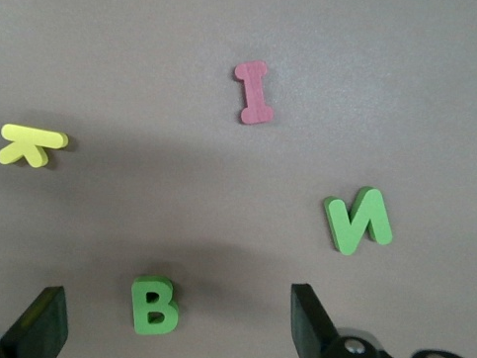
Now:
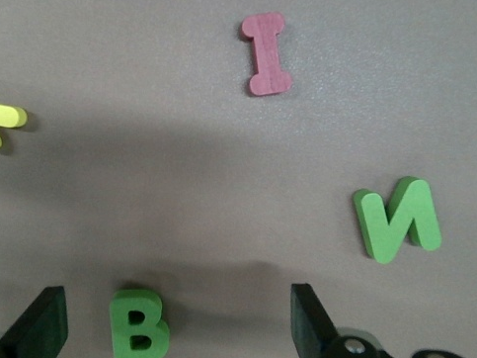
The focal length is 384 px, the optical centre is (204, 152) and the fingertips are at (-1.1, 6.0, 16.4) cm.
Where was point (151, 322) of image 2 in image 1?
[164, 301]
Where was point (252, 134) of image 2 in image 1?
[243, 153]
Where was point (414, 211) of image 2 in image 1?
[370, 213]
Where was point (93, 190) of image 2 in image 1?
[119, 197]
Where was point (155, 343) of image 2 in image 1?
[167, 318]
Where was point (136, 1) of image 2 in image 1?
[154, 51]
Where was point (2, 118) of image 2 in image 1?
[50, 141]
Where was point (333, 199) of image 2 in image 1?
[307, 204]
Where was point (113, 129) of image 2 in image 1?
[134, 149]
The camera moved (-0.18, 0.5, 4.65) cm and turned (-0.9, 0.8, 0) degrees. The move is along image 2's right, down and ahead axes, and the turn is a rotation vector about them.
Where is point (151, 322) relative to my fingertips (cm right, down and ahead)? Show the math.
Match in image 1: (164, 301)
Lens distortion: small
Without the rotation = (164, 301) rotated by (0.9, -0.8, 0) degrees = (159, 294)
Disparity in y = 294 - 322 = -28 px
Pixels from centre = 294 - 152 = 142 px
Depth = (focal length · move down - pixels from centre · move ahead) / disparity = (384 · 0.5 - 142 · 4.65) / (-28) = (192 - 660.3) / (-28) = -468.3 / (-28) = 16.7 cm
Right of the camera = (x - centre x) · depth / focal length = (151 - 204) · 16.7 / 384 = -2.3 cm
Down from the camera = (y - centre y) · depth / focal length = (322 - 152) · 16.7 / 384 = 7.4 cm
Offset = (right, down, depth) - fingertips = (-2.3, 7.4, 16.7) - (-1.1, 6.0, 16.4) = (-1.2, 1.4, 0.3) cm
Between the fingers? maybe
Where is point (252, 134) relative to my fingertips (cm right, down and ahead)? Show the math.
Match in image 1: (243, 153)
Lens distortion: small
Without the rotation = (243, 153) rotated by (0.9, -0.8, 0) degrees = (238, 147)
Disparity in x = 238 - 252 = -14 px
Pixels from centre = 238 - 204 = 34 px
Depth = (focal length · move right - pixels from centre · move ahead) / disparity = (384 · (-0.18) - 34 · 4.65) / (-14) = (-69.12 - 158.1) / (-14) = -227.22 / (-14) = 16.2 cm
Right of the camera = (x - centre x) · depth / focal length = (252 - 204) · 16.2 / 384 = 2.0 cm
Down from the camera = (y - centre y) · depth / focal length = (134 - 152) · 16.2 / 384 = -0.8 cm
Offset = (right, down, depth) - fingertips = (2.0, -0.8, 16.2) - (-1.1, 6.0, 16.4) = (3.1, -6.8, -0.2) cm
Between the fingers? no
